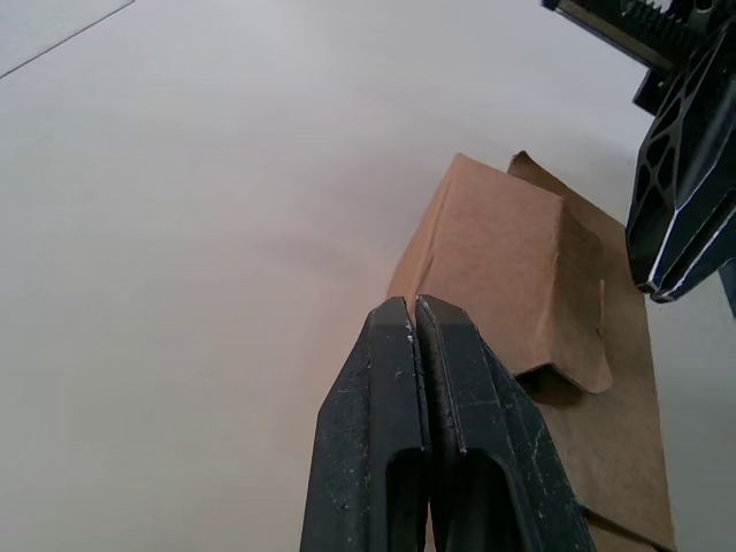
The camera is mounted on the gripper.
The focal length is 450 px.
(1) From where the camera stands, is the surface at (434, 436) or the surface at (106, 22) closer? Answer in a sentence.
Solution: The surface at (434, 436) is nearer.
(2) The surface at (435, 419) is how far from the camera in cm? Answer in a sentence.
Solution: The surface at (435, 419) sits about 6.3 cm away.
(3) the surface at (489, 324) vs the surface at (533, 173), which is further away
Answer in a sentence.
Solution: It's the surface at (533, 173).
